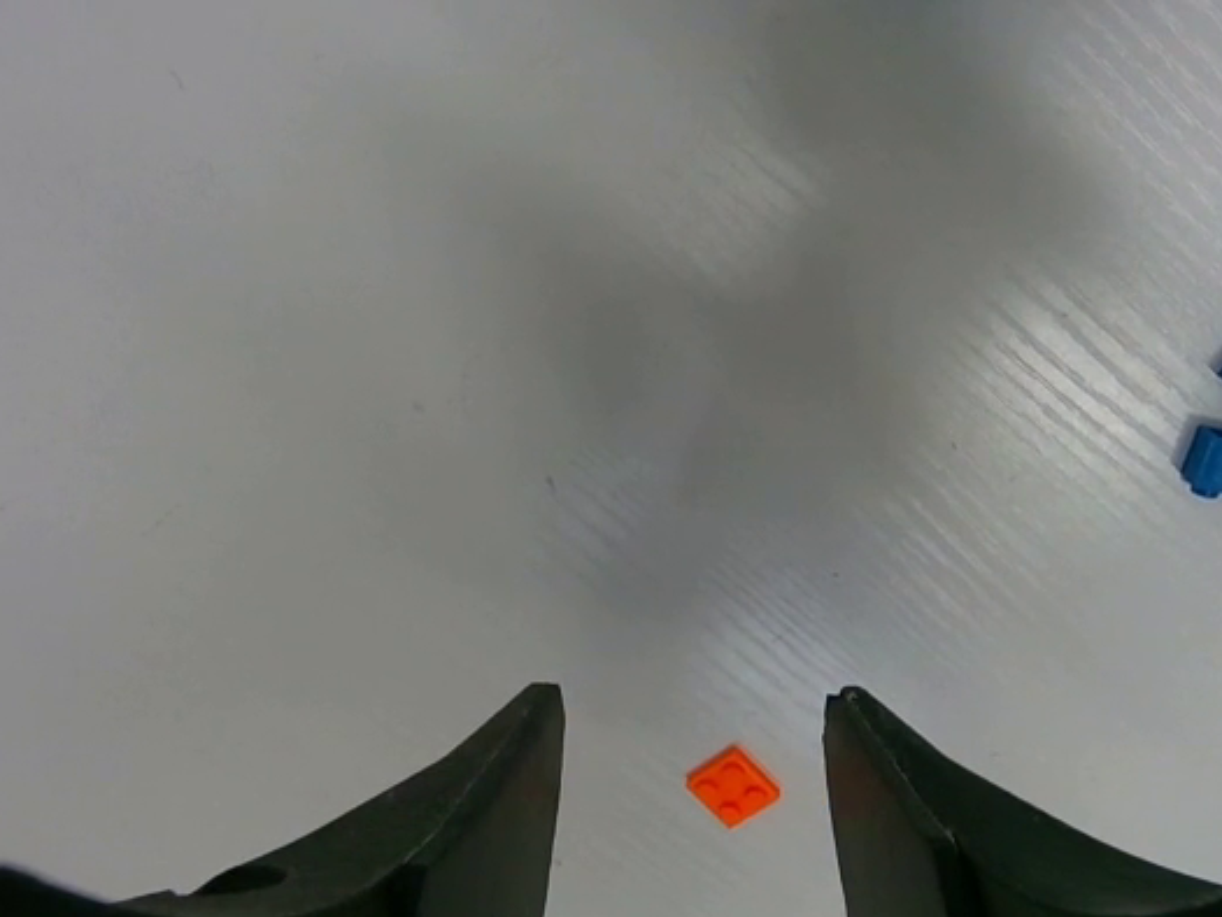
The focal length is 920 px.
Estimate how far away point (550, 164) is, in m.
0.16
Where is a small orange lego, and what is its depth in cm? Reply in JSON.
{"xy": [734, 790], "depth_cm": 21.5}
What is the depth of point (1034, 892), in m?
0.07
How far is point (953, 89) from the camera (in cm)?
14.7
